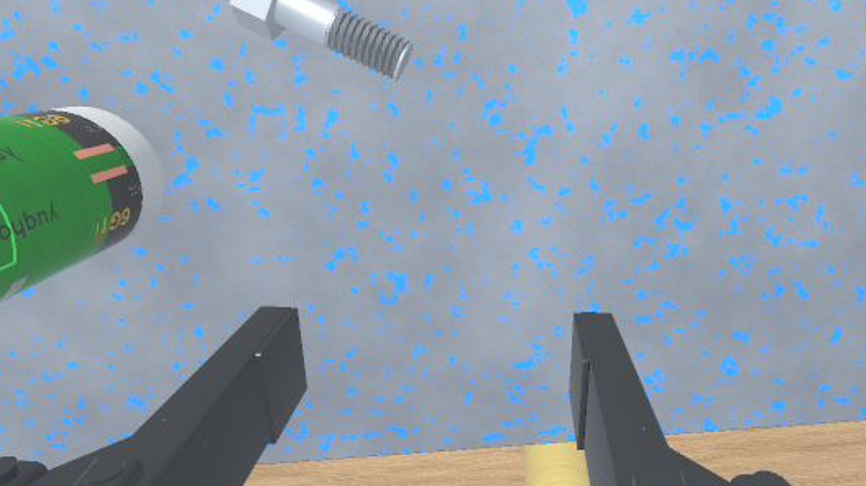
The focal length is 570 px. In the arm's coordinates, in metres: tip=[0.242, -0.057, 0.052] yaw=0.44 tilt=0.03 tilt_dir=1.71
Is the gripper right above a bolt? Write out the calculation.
Bolt: pixel (290, 5)
Going straight down, the gripper lands at: (468, 216)
Error right in the image ~ -0.059 m
Error up in the image ~ 0.081 m
Image right, in the arm's axes = (cos(yaw), sin(yaw)) = (cos(0.44), sin(0.44)) = (0.905, 0.426)
Image up, in the arm's axes = (-sin(yaw), cos(yaw)) = (-0.426, 0.905)
Move = error right * image right + error up * image up = -0.059 * (0.905, 0.426) + 0.081 * (-0.426, 0.905) = (-0.088, 0.048) m
Goal = tip + move = (0.242, -0.057) + (-0.088, 0.048) = (0.154, -0.009) m
Distance to move = sqrt((-0.088)**2 + 0.048**2) = 0.100 m
Lined up (within 0.02 m)? 0.100 >= 0.02, so no
